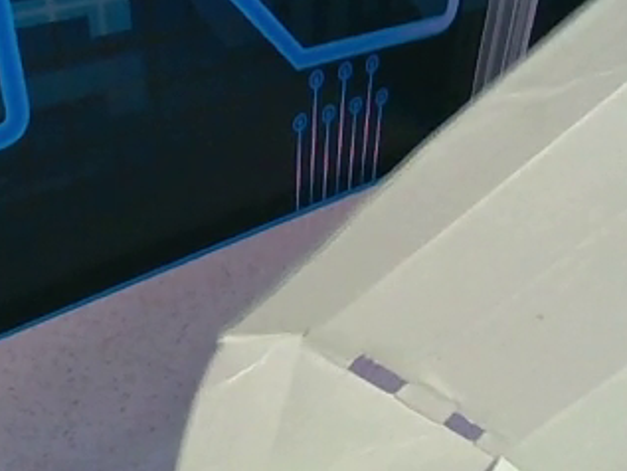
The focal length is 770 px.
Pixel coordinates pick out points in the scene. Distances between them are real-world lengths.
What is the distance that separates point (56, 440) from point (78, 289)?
174 mm

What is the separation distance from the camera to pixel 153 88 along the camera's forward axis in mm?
626

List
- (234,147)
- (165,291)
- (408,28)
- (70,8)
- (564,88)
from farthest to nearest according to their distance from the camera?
(408,28), (234,147), (165,291), (70,8), (564,88)

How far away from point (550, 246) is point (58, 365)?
0.488m

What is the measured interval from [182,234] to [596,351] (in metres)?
0.551

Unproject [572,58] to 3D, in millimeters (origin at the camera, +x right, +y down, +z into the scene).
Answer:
(44, -30, 134)

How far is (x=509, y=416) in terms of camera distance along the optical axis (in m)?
0.203

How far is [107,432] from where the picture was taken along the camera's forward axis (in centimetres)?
52.3

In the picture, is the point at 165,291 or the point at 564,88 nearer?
the point at 564,88

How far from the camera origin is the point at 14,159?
0.571 m

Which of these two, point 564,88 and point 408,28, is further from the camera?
point 408,28

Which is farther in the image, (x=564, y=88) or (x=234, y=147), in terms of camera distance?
(x=234, y=147)

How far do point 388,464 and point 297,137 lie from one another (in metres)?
0.590

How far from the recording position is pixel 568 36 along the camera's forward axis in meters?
0.131

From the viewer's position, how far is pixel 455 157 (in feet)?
0.447

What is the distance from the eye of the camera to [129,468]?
49.8 cm

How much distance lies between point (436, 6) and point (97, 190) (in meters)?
0.401

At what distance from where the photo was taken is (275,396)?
0.467ft

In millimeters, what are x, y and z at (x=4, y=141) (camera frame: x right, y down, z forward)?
(-221, -66, 561)

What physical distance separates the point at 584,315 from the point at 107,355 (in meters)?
0.466

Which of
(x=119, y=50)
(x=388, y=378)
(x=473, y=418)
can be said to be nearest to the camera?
(x=388, y=378)

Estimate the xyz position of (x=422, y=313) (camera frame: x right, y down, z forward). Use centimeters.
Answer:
(2.3, 1.7, 16.1)

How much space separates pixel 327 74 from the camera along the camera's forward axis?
2.460 feet
